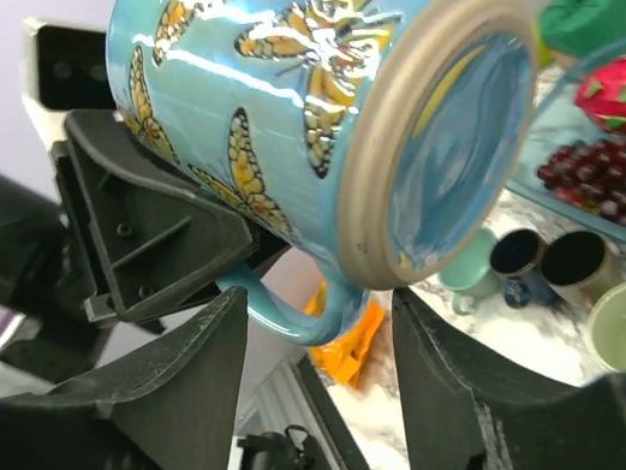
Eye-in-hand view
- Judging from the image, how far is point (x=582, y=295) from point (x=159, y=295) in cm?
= 39.6
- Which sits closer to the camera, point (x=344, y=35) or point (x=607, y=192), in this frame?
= point (x=344, y=35)
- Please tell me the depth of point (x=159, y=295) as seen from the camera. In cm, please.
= 19.0
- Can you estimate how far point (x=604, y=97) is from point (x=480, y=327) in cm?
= 31.2
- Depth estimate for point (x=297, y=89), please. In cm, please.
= 9.6
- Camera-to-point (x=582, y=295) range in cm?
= 42.8
